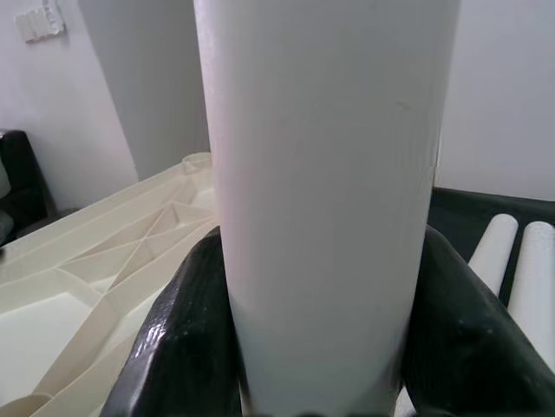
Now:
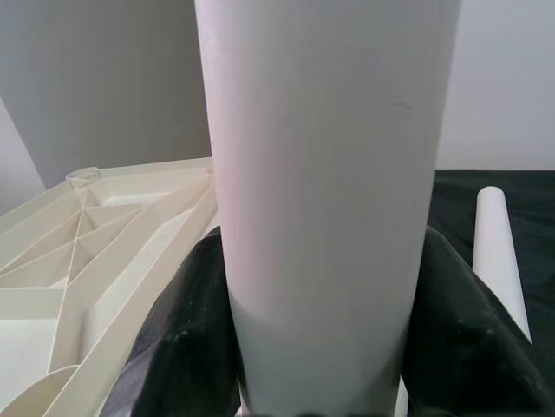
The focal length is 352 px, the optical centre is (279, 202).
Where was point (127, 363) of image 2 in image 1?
on the gripper
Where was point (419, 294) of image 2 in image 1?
on the gripper
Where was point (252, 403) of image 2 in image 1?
moved
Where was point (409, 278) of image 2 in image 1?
on the gripper
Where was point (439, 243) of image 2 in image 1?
on the gripper
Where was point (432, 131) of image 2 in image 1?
moved
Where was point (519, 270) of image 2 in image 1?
out of view
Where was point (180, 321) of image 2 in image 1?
on the gripper
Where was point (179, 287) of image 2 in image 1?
on the gripper
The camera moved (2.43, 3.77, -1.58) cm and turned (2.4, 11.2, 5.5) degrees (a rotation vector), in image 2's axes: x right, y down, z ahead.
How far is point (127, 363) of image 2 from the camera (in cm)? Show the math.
Match in image 1: it moves with the camera, so can't triangulate
Estimated depth: about 5.8 cm
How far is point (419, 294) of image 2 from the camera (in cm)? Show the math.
Match in image 1: it moves with the camera, so can't triangulate
Estimated depth: about 6.2 cm
